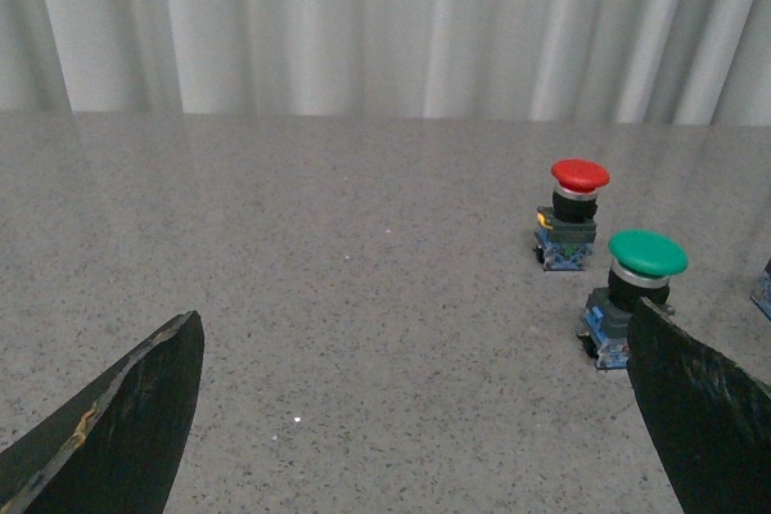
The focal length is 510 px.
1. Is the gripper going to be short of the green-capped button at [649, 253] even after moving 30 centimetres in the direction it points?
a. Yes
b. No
b
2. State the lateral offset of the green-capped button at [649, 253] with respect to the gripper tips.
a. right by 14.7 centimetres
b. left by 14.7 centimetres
a
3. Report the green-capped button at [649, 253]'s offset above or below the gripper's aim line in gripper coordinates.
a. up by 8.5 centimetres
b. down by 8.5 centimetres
b
